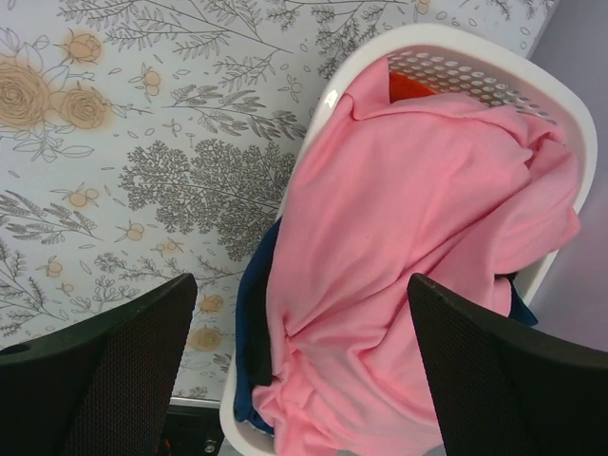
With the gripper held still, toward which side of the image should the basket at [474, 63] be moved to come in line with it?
left

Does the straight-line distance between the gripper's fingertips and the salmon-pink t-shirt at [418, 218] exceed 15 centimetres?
no

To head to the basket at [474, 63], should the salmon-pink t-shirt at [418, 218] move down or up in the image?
up

